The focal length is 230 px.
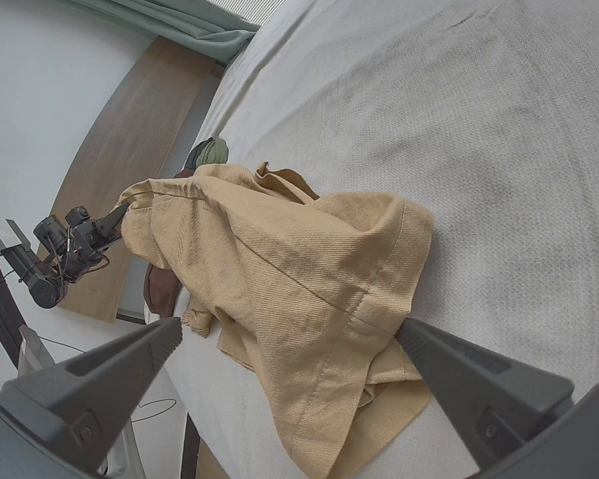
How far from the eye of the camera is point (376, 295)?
0.09m

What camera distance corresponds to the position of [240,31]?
0.85 m

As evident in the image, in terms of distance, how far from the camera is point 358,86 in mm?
194

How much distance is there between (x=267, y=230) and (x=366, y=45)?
249 millimetres

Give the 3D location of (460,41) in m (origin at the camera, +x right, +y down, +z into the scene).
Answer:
(0.126, -0.142, 0.112)

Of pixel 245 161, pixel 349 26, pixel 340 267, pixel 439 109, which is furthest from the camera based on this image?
pixel 245 161

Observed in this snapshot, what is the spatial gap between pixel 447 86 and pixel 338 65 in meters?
0.16

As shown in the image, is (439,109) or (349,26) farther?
(349,26)

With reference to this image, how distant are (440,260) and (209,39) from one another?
139.7cm

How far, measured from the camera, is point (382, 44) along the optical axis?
0.18 m

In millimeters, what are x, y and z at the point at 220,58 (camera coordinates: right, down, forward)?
(-444, -1011, 1002)

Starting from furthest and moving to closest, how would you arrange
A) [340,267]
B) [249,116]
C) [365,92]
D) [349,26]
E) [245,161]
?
[249,116], [245,161], [349,26], [365,92], [340,267]

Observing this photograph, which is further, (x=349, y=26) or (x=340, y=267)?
(x=349, y=26)

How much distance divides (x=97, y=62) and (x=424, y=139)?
1.50 meters

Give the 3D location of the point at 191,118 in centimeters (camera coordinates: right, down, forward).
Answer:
(-56.5, -62.1, 101.6)

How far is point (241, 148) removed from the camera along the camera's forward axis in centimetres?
40.9

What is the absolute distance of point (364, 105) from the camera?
184 millimetres

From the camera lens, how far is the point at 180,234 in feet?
0.72

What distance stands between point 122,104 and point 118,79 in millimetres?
193

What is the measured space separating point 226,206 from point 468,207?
0.438 ft

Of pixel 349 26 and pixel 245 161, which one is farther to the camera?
pixel 245 161

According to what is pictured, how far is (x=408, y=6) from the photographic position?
157mm

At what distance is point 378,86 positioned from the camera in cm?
17.4
